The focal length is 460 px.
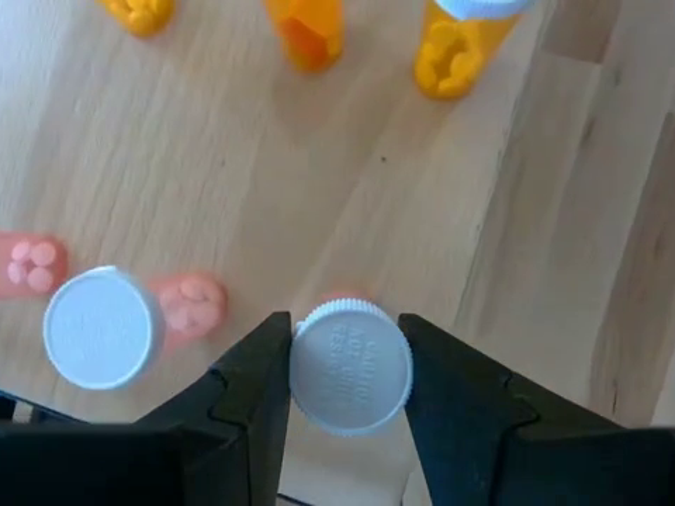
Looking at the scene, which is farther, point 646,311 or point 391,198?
point 646,311

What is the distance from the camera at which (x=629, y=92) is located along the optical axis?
0.288 metres

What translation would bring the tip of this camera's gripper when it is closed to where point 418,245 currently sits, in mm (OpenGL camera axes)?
(22, 22, -40)

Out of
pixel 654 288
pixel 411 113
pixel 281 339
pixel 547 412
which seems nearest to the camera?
pixel 547 412

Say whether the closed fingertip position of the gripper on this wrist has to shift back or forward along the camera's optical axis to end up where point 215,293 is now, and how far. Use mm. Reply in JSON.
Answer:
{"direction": "forward", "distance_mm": 41}

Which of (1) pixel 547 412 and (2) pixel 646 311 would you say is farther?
(2) pixel 646 311

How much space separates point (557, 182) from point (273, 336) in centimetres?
25.8

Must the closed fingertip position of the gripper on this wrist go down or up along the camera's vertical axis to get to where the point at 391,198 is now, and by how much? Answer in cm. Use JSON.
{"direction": "up", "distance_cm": 3.8}

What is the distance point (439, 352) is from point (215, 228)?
3.82 inches

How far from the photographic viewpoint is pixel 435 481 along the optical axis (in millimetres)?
84

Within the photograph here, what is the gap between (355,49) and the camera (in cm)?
15.1

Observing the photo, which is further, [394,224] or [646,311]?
[646,311]

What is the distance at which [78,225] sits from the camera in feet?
0.523

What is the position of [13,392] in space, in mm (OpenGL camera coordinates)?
(-122, -53, -163)

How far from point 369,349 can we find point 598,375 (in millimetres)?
258

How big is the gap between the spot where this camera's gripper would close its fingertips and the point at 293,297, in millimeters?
48

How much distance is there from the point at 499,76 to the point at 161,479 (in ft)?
0.494

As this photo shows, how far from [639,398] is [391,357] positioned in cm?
27.2

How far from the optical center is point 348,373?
91 millimetres

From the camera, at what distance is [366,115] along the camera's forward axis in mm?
151

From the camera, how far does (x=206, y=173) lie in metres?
0.155

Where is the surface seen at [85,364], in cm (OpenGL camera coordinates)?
(-5.5, -2.5, -9.6)

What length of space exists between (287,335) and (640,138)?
29.0 centimetres

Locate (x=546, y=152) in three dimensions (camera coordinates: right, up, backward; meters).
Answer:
(0.129, 0.063, -0.291)

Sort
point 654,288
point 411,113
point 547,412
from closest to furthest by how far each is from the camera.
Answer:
point 547,412 → point 411,113 → point 654,288

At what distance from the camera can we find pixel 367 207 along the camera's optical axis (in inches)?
5.96

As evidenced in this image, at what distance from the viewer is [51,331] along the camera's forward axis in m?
0.098
